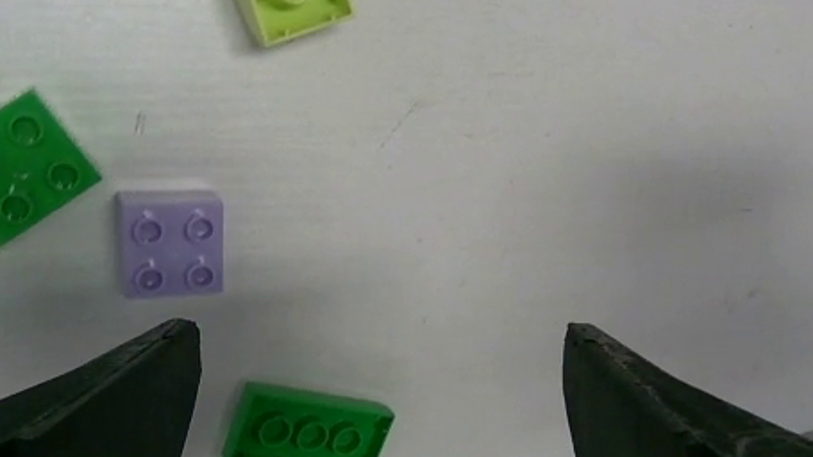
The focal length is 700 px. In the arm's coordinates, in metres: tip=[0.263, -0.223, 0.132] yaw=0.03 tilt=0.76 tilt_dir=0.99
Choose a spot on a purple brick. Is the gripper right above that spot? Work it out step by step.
Purple brick: at (168, 229)
Going straight down, the gripper lands at: (234, 222)
Gap right in the image ≈ -0.025 m
Gap up in the image ≈ 0.005 m
Image right, in the arm's axes = (cos(yaw), sin(yaw)) = (cos(0.03), sin(0.03)) = (1.000, 0.030)
Image up, in the arm's axes = (-sin(yaw), cos(yaw)) = (-0.030, 1.000)
Move = gap right · image right + gap up · image up = -0.025 · (1.000, 0.030) + 0.005 · (-0.030, 1.000) = (-0.025, 0.004) m
Goal = tip + move = (0.263, -0.223) + (-0.025, 0.004) = (0.238, -0.219) m
Length of the move = √((-0.025)² + 0.004²) = 0.025 m
Lined up (within 0.02 m)? 0.025 ≥ 0.02, so no
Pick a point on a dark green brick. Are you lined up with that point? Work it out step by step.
Dark green brick: at (286, 429)
Going straight down, the gripper lands at: (234, 222)
Gap right in the image ≈ 0.013 m
Gap up in the image ≈ -0.082 m
Image right, in the arm's axes = (cos(yaw), sin(yaw)) = (cos(0.03), sin(0.03)) = (1.000, 0.030)
Image up, in the arm's axes = (-sin(yaw), cos(yaw)) = (-0.030, 1.000)
Move = gap right · image right + gap up · image up = 0.013 · (1.000, 0.030) + (-0.082) · (-0.030, 1.000) = (0.015, -0.082) m
Goal = tip + move = (0.263, -0.223) + (0.015, -0.082) = (0.278, -0.305) m
Length of the move = √(0.015² + (-0.082)²) = 0.083 m
Lined up (within 0.02 m)? 0.083 ≥ 0.02, so no
